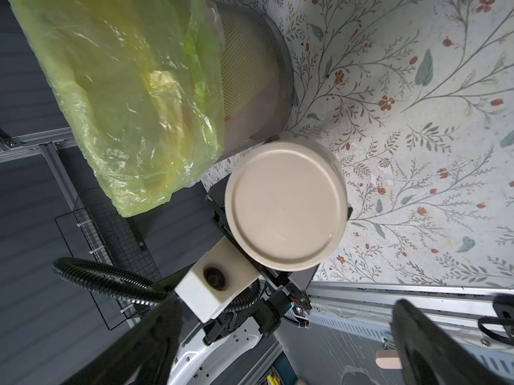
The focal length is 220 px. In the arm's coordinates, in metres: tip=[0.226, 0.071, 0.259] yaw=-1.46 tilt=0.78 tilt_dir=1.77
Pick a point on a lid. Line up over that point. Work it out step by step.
Lid: at (285, 206)
Where the gripper would land: (442, 153)
Offset right in the image ≈ -0.041 m
Offset up in the image ≈ 0.016 m, after correcting for the viewing angle (in raw pixels, the point is below the landing spot)
Image right, in the arm's axes = (cos(yaw), sin(yaw)) = (cos(-1.46), sin(-1.46)) = (0.111, -0.994)
Image up, in the arm's axes = (-sin(yaw), cos(yaw)) = (0.994, 0.111)
Move = offset right × image right + offset up × image up = -0.041 × (0.111, -0.994) + 0.016 × (0.994, 0.111) = (0.011, 0.043) m
Goal = tip + move = (0.226, 0.071) + (0.011, 0.043) = (0.237, 0.114) m
Length of the move = √(0.011² + 0.043²) = 0.044 m
Lined up to begin with (within 0.02 m)? 0.044 ≥ 0.02, so no
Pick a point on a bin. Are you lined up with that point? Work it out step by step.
Bin: at (256, 66)
Where the gripper would land: (442, 153)
Offset right in the image ≈ -0.241 m
Offset up in the image ≈ 0.079 m
Image right, in the arm's axes = (cos(yaw), sin(yaw)) = (cos(-1.46), sin(-1.46)) = (0.111, -0.994)
Image up, in the arm's axes = (-sin(yaw), cos(yaw)) = (0.994, 0.111)
Move = offset right × image right + offset up × image up = -0.241 × (0.111, -0.994) + 0.079 × (0.994, 0.111) = (0.052, 0.248) m
Goal = tip + move = (0.226, 0.071) + (0.052, 0.248) = (0.278, 0.319) m
Length of the move = √(0.052² + 0.248²) = 0.253 m
Lined up (within 0.02 m)? 0.253 ≥ 0.02, so no
